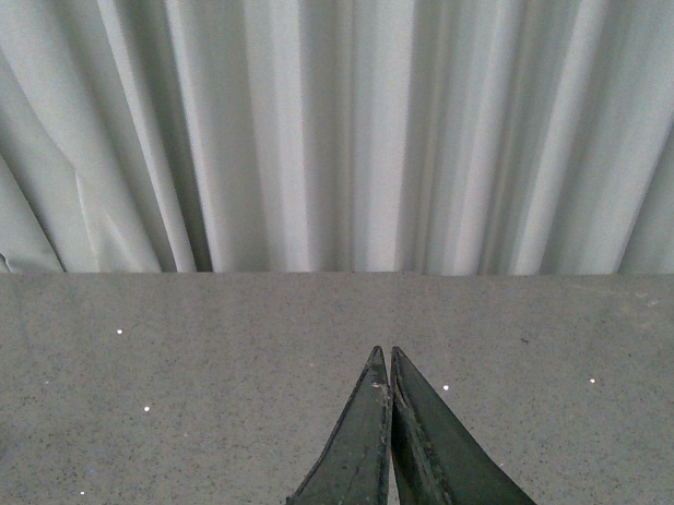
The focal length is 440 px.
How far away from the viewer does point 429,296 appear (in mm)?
623

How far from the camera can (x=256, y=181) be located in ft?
2.20

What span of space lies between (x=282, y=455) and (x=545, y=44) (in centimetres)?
57.5

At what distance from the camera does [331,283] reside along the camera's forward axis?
0.66 meters

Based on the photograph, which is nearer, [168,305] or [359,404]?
[359,404]

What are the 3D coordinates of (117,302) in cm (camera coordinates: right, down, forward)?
(-31.1, 7.1, 61.3)

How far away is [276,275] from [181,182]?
0.20 m

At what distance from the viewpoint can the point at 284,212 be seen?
0.67 m

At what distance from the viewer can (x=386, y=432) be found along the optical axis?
7.4cm

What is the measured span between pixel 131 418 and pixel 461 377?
35.2 centimetres

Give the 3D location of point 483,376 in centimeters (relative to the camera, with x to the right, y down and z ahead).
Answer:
(16.4, 14.0, 48.3)

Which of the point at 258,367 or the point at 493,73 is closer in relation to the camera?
the point at 258,367

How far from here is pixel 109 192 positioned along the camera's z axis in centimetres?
60.9

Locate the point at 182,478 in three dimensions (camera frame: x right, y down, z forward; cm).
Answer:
(-13.6, 20.0, 37.9)

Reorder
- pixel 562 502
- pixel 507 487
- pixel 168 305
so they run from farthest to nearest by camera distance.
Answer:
pixel 168 305, pixel 562 502, pixel 507 487

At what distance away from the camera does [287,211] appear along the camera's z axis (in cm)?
66.5

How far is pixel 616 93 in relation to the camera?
1.895 feet

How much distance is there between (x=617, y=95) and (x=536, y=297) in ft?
0.96

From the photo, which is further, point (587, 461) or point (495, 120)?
point (495, 120)

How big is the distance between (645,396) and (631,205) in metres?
0.29

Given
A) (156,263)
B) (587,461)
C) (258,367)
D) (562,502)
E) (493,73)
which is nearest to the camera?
(562,502)

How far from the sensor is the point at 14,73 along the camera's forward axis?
51.8cm

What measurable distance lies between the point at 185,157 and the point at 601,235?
0.64 meters
